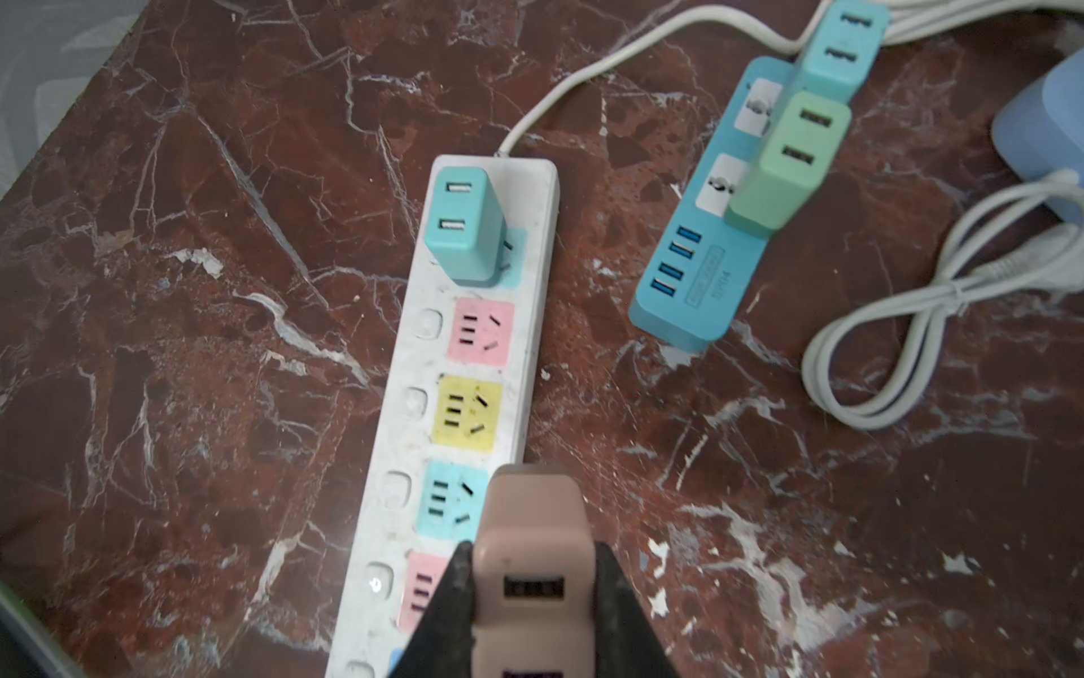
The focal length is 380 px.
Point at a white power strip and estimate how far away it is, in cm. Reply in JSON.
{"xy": [427, 429], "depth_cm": 20.5}
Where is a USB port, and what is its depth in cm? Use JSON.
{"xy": [547, 587], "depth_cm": 7.9}
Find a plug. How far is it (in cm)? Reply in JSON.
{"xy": [464, 227], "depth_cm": 17.4}
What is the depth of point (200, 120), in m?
0.317
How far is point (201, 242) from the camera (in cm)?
29.1
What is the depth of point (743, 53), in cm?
25.7
